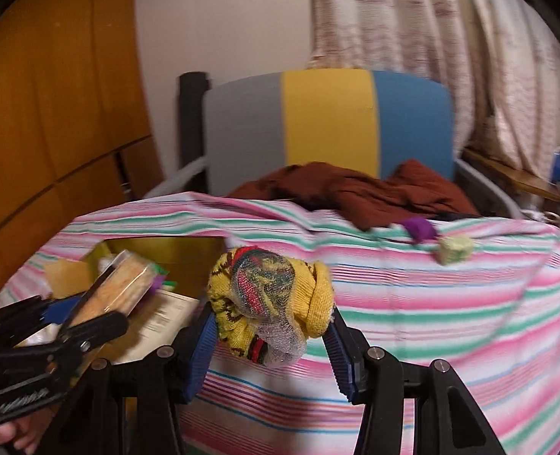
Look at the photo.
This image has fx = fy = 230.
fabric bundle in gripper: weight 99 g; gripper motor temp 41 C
<question>Depth to the point at (300, 392), please.</question>
<answer>about 16.1 centimeters</answer>
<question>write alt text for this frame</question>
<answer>A black robot gripper holds a bunched-up patterned fabric item in front of a cloth-covered surface.</answer>
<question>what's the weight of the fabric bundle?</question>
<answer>The fabric bundle weighs 99 g.</answer>
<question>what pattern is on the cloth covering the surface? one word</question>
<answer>Striped</answer>
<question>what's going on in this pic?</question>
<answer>A gripper is holding a bundled yellow, black and red fabric item over a surface with an open box on the left and a brown cloth at the back, with a multicolored backrest behind.</answer>
